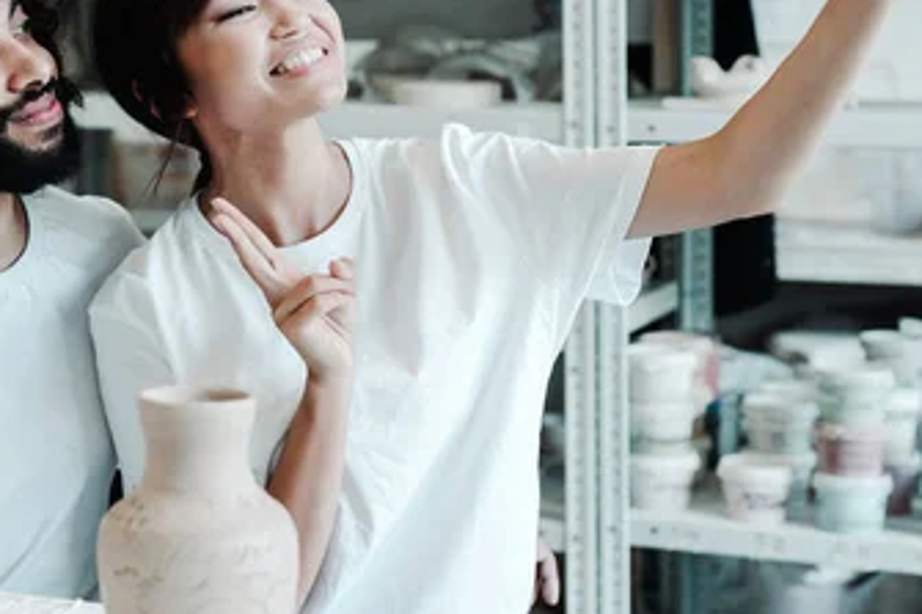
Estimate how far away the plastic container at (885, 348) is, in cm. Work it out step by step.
Opposite edges: (859, 341), (906, 341)
True span ≈ 6.7 cm
Span in pixels = 906 − 859 = 47 px
Focal length ≈ 2040 px
Distance = focal length × true span / span in pixels = 2040 × 6.7 / 47 = 290.8 cm
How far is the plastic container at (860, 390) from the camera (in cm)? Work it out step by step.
Opposite edges: (817, 386), (895, 386)
True span ≈ 10.5 cm
Span in pixels = 895 − 817 = 78 px
Distance = focal length × true span / span in pixels = 2040 × 10.5 / 78 = 274.6 cm
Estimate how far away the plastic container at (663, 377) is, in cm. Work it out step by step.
Opposite edges: (627, 367), (698, 367)
True span ≈ 10.1 cm
Span in pixels = 698 − 627 = 71 px
Distance = focal length × true span / span in pixels = 2040 × 10.1 / 71 = 290.2 cm
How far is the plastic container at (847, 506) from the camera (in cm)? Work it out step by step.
Opposite edges: (812, 487), (892, 487)
True span ≈ 10.7 cm
Span in pixels = 892 − 812 = 80 px
Distance = focal length × true span / span in pixels = 2040 × 10.7 / 80 = 272.9 cm
